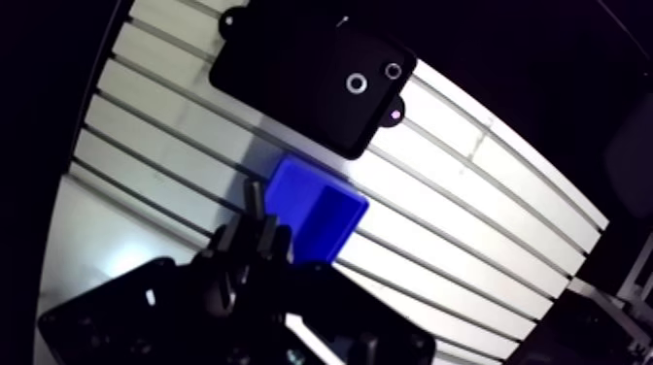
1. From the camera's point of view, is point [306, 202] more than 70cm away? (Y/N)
N
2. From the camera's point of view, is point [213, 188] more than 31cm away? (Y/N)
Y
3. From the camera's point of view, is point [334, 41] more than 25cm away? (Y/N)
Y
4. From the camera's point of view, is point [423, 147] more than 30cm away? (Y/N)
Y
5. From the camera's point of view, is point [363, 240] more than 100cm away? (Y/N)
N
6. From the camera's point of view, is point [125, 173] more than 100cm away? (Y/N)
N
